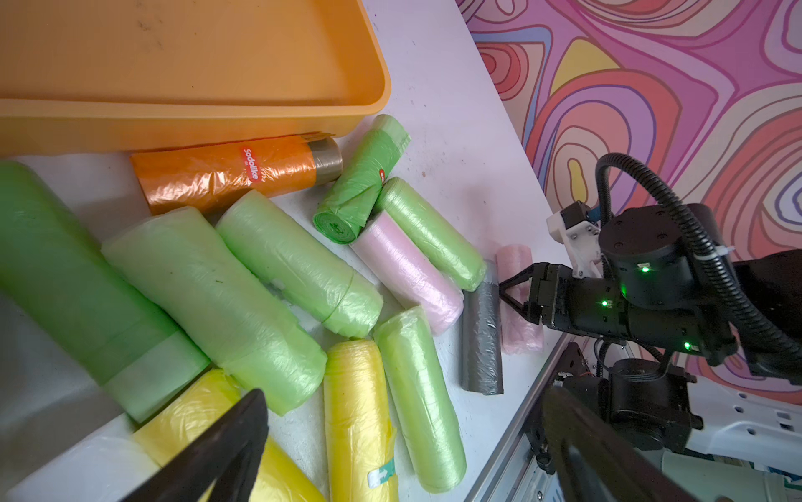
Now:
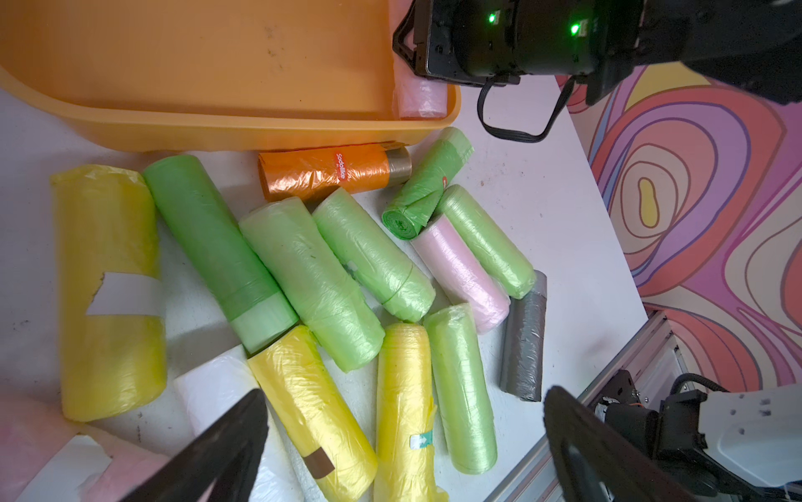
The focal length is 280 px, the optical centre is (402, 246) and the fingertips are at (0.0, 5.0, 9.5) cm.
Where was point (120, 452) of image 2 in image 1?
out of view
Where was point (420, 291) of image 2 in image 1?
[364, 301]
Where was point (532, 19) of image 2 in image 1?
out of view
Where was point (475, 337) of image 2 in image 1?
[432, 341]
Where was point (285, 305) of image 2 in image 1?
[188, 348]
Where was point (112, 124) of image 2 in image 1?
out of view
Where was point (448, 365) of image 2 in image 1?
[405, 379]
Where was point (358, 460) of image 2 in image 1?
out of view
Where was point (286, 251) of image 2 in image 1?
[179, 278]
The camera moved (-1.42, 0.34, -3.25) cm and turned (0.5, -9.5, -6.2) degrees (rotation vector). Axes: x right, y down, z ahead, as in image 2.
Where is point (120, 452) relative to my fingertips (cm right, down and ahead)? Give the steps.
In image 1: out of view, so can't triangulate
Estimated depth ≈ 16.6 cm
Right of the camera ≈ -16.7 cm
Down from the camera ≈ 11.4 cm
From the fingertips = (right, down, depth) - fingertips = (-16.7, 11.4, 16.6) - (0.0, 5.0, 9.5) = (-16.7, 6.4, 7.1) cm
Would closing now pinch that exact spot? no
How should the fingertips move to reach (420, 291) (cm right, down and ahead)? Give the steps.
In image 1: (364, 301)
Lens distortion: small
With the camera's turn undone = (364, 301) rotated by (-0.5, 9.5, 6.2) degrees = (405, 301)
Disparity in x = 405 - 420 = -15 px
Pixels from centre = 405 - 402 = 3 px
Depth = (focal length * move right - pixels from centre * move ahead) / disparity = (280 * (-1.42) - 3 * (-3.25)) / (-15) = (-397.6 - (-9.75)) / (-15) = -387.85 / (-15) = 25.9 cm
Right of the camera ≈ 1.7 cm
Down from the camera ≈ 3.8 cm
From the fingertips = (right, down, depth) - fingertips = (1.7, 3.8, 25.9) - (0.0, 5.0, 9.5) = (1.7, -1.2, 16.4) cm
Would closing now pinch that exact spot? no
